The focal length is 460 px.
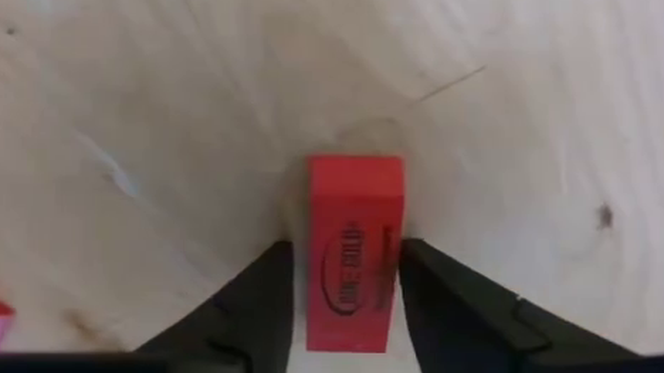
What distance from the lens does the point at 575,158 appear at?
0.10m

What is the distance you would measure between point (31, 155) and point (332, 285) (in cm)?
6.8

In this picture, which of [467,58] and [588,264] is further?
[588,264]

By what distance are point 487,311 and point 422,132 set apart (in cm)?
3.8

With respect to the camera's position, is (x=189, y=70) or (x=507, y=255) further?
(x=507, y=255)

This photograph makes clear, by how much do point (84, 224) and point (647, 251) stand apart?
129 millimetres

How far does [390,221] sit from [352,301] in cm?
2.1

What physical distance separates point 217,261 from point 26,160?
4.5cm

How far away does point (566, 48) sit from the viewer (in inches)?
3.56

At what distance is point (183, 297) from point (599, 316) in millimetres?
103

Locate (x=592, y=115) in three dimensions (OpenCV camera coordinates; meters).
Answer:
(0.053, -0.015, 0.097)

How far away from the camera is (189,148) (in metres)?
0.09

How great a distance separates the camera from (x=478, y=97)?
93 mm

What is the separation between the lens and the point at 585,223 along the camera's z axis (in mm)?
107

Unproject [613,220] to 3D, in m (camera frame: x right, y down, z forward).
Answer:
(0.063, 0.008, 0.108)

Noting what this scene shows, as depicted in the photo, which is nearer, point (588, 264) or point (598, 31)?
point (598, 31)

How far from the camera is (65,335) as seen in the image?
4.26 inches

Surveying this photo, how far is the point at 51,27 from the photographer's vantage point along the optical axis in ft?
0.26

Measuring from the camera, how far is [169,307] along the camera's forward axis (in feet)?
0.35

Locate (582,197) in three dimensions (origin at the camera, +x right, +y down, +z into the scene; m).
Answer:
(0.055, 0.002, 0.105)

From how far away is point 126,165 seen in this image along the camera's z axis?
92mm
